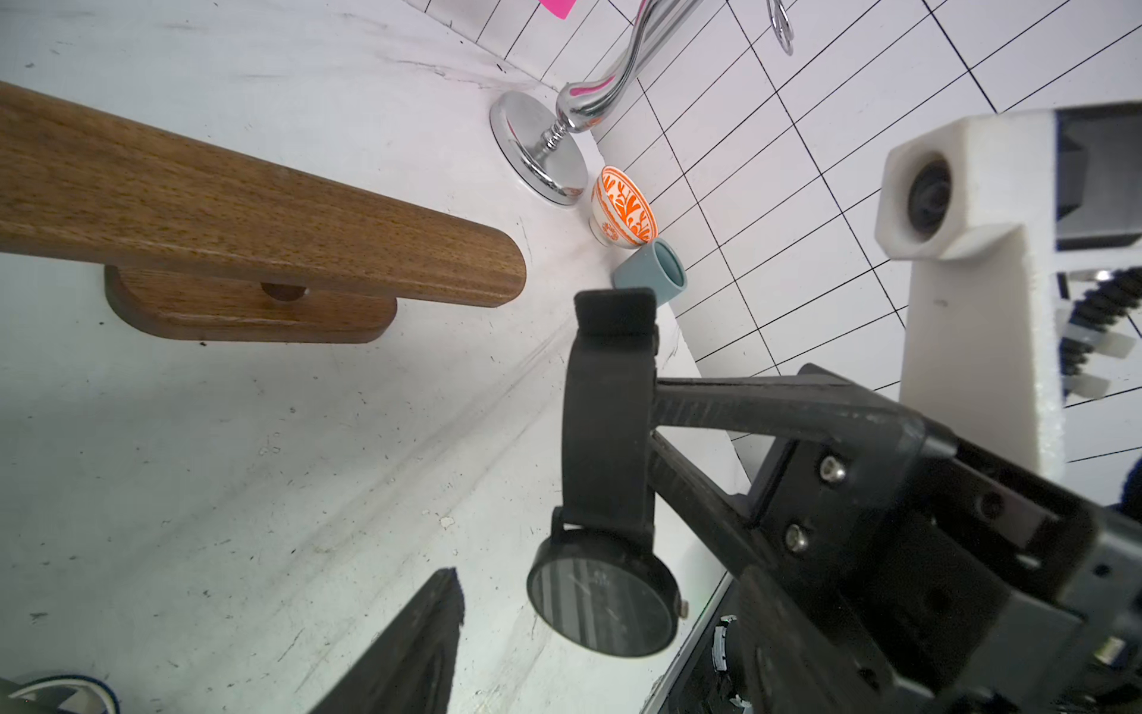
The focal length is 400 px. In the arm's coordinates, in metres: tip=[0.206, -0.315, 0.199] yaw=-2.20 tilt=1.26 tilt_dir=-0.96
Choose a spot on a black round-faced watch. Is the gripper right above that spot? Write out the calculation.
Black round-faced watch: pixel (603, 594)
Going straight down, the gripper lands at: (325, 636)
Error right in the picture ≈ 0.014 m
Error up in the picture ≈ 0.001 m
Picture right, in the arm's axes = (cos(yaw), sin(yaw)) = (cos(-2.20), sin(-2.20)) = (-0.589, -0.808)
Picture up, in the arm's axes = (-sin(yaw), cos(yaw)) = (0.808, -0.589)
Move = error right · picture right + error up · picture up = 0.014 · (-0.589, -0.808) + 0.001 · (0.808, -0.589) = (-0.007, -0.012) m
Goal = tip + move = (0.206, -0.315) + (-0.007, -0.012) = (0.199, -0.327) m
Distance to move = √((-0.007)² + (-0.012)²) = 0.014 m
Lined up (within 0.02 m)? 0.014 < 0.02, so yes
